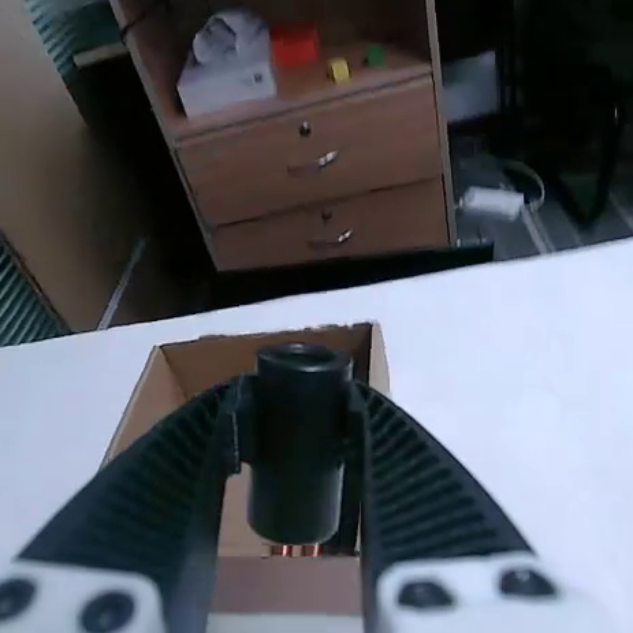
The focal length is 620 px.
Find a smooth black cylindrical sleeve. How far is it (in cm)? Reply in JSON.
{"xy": [298, 449], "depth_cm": 12.6}
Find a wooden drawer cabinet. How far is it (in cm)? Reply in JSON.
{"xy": [305, 155], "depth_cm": 99.2}
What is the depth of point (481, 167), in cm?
156.9
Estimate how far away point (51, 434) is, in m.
0.440
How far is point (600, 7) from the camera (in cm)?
123.4
